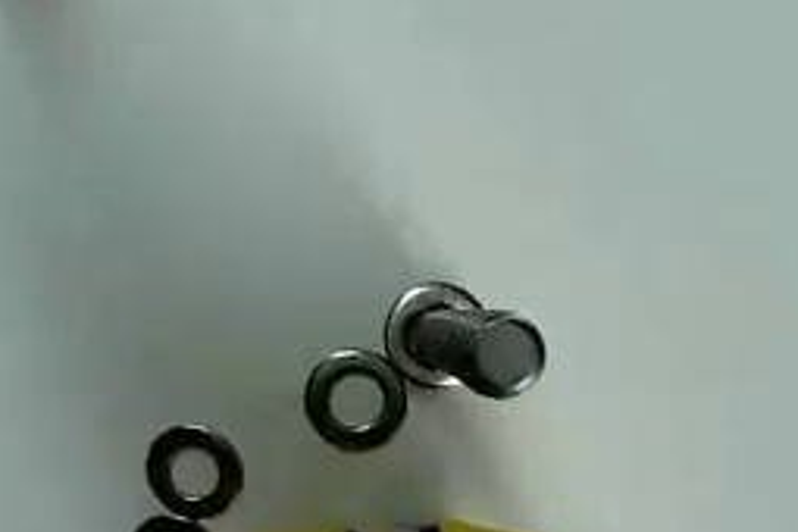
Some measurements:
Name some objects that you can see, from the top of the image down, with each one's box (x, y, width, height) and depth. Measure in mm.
- metal ring: [385, 282, 97, 106], 126 mm
- metal ring: [304, 347, 103, 104], 124 mm
- metal ring: [144, 426, 100, 93], 122 mm

